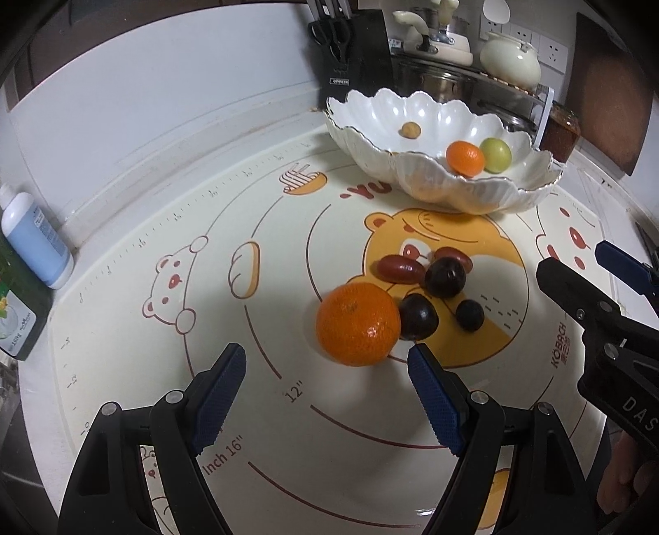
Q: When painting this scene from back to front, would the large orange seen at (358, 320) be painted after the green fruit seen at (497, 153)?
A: yes
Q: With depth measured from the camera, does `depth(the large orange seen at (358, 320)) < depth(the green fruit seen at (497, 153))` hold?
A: yes
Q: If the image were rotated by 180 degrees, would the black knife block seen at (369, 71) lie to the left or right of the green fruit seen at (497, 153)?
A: right
